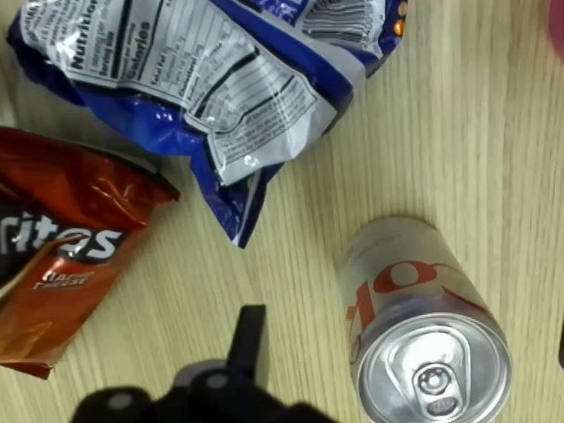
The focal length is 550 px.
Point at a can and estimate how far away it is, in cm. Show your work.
Pixel: (405, 277)
Opposite edges: (348, 337), (496, 320)
Size in pixels = √((496 - 348)² + (337 - 320)²) = 149 px
True size ≈ 5.2 cm
Depth = focal length · true size / size in pixels = 550 · 5.2 / 149 = 19.2 cm
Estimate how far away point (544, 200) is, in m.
0.27
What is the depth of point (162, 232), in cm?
28.0
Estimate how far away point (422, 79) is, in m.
0.25
